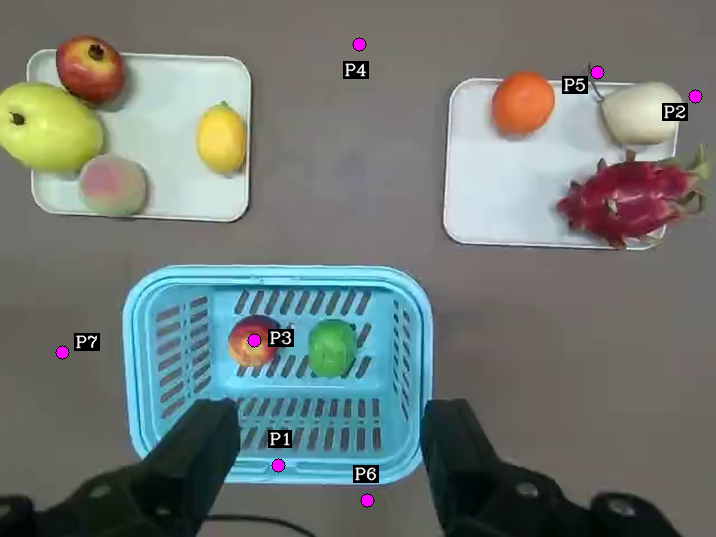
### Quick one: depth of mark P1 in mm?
Around 473 mm

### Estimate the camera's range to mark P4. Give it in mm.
Around 577 mm

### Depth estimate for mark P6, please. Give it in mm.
Around 651 mm

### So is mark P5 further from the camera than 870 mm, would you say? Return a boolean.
False

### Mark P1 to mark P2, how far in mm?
Around 709 mm

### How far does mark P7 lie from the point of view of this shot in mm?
Around 633 mm

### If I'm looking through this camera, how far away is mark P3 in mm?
Around 566 mm

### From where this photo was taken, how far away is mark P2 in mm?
Around 576 mm

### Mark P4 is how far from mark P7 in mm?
Around 614 mm

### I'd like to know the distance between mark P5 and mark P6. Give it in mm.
Around 691 mm

